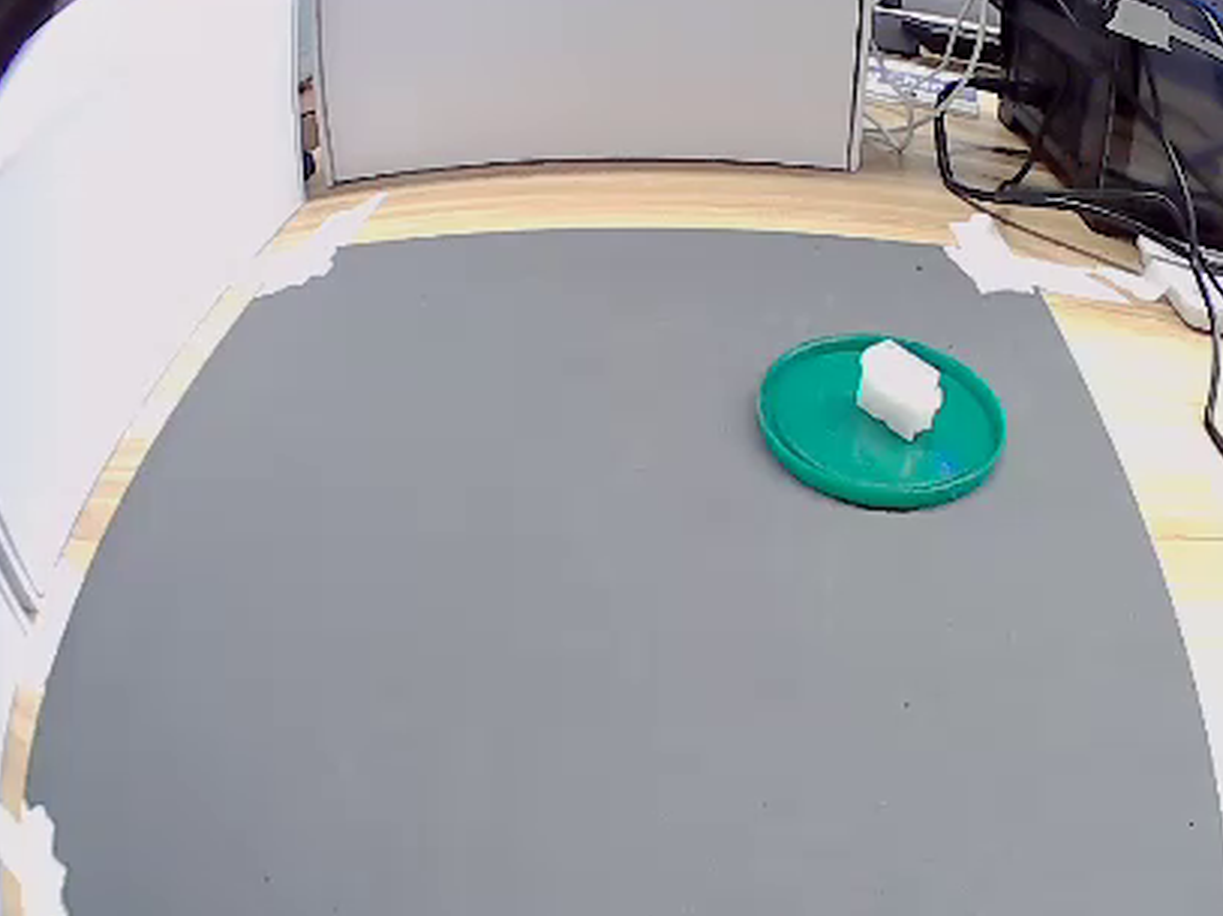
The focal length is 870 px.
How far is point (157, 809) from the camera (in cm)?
17.1
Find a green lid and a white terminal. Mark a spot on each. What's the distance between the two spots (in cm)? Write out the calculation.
Green lid: pixel (827, 439), depth ≈ 28.0 cm
White terminal: pixel (896, 388), depth ≈ 27.5 cm
Gap across the image ≈ 2.8 cm
Depth gap = 28.0 - 27.5 = 0.5 cm
Distance = √(gap across the image² + depth gap²) = √(2.8² + 0.5²) = 2.8 cm
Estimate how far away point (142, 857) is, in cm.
15.7
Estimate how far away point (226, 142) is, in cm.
33.3
